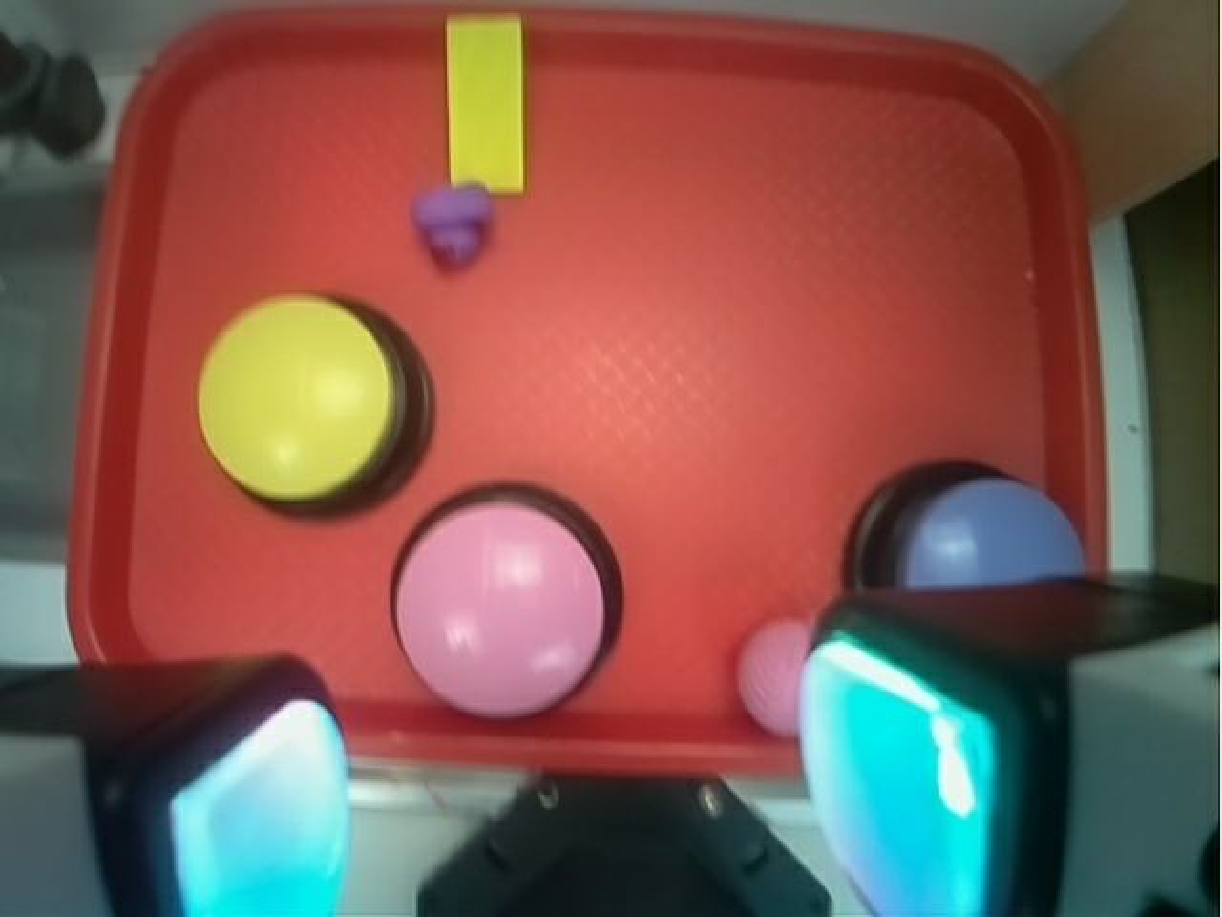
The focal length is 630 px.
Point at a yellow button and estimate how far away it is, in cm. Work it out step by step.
Pixel: (298, 398)
Edge pixels: (226, 471), (368, 329)
Span in pixels = √((368 − 226)² + (471 − 329)²) = 201 px
Real span ≈ 6.8 cm
Depth = focal length × real span / span in pixels = 630 × 6.8 / 201 = 21.3 cm
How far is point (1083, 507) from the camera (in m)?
0.23
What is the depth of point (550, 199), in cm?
25.1
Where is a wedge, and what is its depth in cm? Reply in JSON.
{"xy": [485, 100], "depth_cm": 23.9}
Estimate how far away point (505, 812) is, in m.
0.22
